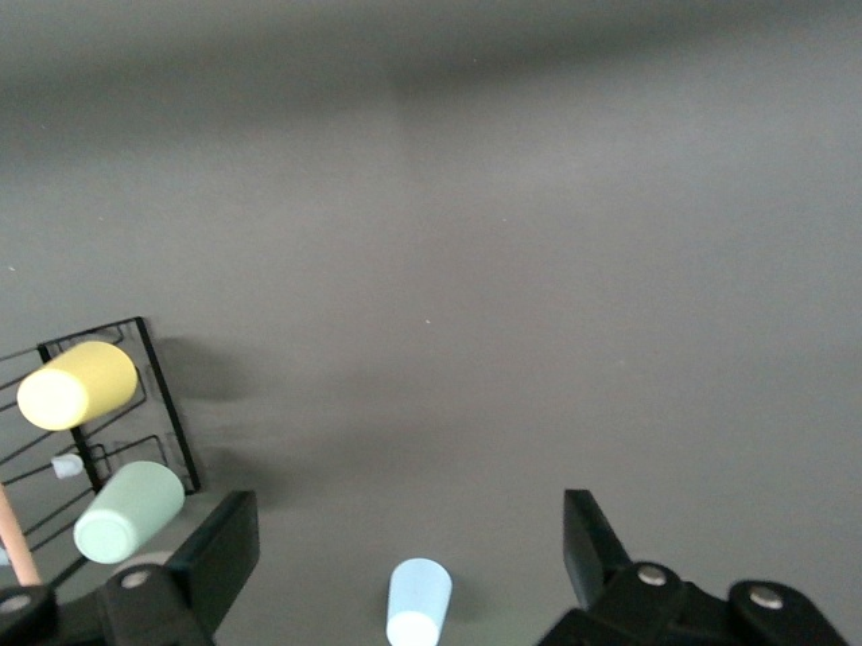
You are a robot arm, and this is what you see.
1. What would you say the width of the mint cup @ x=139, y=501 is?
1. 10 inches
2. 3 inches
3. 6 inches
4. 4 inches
2.
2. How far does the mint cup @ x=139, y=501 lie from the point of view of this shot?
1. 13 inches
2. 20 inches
2.
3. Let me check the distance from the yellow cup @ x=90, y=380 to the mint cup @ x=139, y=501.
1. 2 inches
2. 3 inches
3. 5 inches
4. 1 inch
3.
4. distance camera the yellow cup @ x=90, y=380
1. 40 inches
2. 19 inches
2.
